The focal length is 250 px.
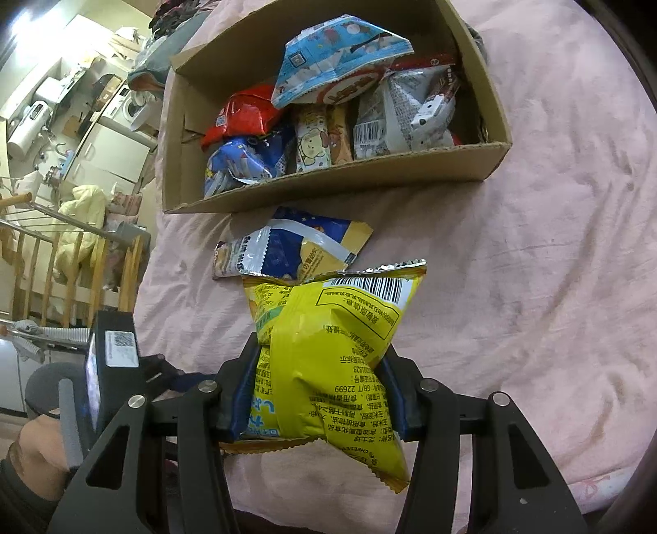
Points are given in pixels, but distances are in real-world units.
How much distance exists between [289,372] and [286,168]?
20.5 cm

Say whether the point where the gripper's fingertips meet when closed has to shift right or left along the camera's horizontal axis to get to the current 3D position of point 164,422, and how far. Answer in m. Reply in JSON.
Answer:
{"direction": "left", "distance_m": 0.051}

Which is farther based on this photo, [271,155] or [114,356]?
[271,155]

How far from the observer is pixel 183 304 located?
294mm

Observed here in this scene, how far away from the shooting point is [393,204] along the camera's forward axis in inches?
7.39

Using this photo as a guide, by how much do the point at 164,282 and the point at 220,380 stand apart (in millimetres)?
307

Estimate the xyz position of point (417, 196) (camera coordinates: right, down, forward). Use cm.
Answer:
(7.7, -5.9, 17.9)

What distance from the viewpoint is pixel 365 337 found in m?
0.084

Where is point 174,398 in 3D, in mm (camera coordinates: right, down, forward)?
(-51, 44, 71)

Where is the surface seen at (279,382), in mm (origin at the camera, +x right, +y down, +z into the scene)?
(-13, 36, 77)

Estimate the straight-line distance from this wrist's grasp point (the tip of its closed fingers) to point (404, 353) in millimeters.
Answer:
67

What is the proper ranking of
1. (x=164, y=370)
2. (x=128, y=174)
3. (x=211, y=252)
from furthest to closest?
(x=128, y=174)
(x=211, y=252)
(x=164, y=370)

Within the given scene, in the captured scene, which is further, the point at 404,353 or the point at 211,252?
the point at 211,252

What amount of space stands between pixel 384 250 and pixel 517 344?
118 millimetres

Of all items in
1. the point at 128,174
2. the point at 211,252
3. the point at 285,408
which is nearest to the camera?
the point at 285,408

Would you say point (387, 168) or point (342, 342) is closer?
point (342, 342)

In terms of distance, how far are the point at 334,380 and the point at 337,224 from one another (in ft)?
0.422

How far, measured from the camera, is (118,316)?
125 mm

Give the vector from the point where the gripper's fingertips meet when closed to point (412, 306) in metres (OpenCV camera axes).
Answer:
(0.063, -0.014, 0.035)

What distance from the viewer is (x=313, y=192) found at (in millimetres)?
195

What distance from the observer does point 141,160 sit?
6.542 ft

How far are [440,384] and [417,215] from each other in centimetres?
13.6

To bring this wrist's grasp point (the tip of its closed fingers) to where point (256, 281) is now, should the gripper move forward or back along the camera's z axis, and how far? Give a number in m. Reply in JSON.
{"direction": "back", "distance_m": 0.021}

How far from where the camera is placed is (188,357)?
0.259 metres

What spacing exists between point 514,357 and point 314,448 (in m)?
0.159

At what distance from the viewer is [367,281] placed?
0.092 meters

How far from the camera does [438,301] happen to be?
156 mm
